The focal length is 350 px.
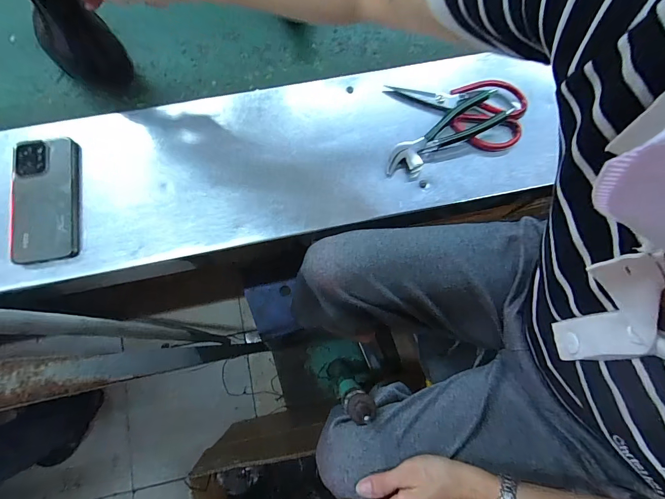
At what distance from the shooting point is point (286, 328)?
0.953 m

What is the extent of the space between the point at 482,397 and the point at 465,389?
0.029m

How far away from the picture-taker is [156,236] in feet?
1.519

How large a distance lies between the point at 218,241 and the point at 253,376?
2.790ft

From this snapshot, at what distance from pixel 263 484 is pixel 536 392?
74.4 centimetres

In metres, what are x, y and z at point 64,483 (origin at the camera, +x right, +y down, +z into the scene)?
(-0.832, 0.725, 1.078)

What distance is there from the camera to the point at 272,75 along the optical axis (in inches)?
21.98

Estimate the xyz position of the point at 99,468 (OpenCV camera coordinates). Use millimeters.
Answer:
(-738, 695, 1100)

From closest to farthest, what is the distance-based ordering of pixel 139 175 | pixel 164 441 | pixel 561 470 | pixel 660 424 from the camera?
pixel 660 424 → pixel 561 470 → pixel 139 175 → pixel 164 441

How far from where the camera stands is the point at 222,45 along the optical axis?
57.1 centimetres

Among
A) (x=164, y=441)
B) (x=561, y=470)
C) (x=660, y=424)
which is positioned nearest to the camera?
(x=660, y=424)

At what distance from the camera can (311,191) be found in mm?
488

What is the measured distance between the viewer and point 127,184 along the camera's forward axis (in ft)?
1.573

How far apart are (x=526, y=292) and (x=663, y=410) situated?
0.841ft

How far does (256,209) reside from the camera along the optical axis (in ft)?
1.577

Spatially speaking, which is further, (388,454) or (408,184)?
(408,184)

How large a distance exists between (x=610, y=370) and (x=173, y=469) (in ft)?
4.114

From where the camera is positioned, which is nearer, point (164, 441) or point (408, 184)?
point (408, 184)

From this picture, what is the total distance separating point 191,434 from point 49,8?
1094 millimetres

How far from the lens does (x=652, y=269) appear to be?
7.62 inches

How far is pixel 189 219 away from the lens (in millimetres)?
471

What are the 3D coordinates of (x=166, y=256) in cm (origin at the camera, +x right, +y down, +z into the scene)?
(-21.6, 1.0, 45.2)

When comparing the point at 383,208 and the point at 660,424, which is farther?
the point at 383,208
